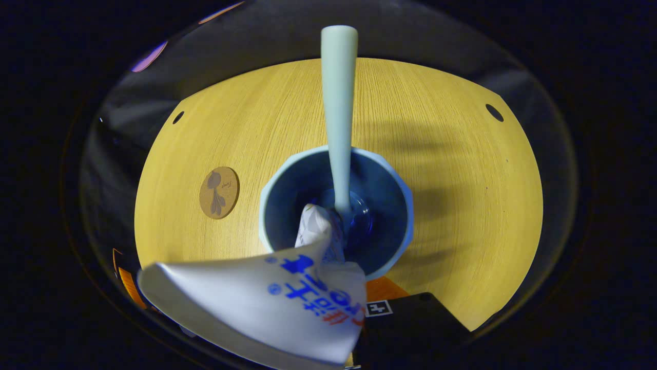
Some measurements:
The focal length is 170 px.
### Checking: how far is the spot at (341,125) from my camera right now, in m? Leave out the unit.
0.063

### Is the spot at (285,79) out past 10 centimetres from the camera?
yes

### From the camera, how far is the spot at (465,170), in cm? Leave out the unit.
16.6

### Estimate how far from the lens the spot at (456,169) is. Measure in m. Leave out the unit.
0.169

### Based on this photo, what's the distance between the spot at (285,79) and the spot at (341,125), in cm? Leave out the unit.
31.0

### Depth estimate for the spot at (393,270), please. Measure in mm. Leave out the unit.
150

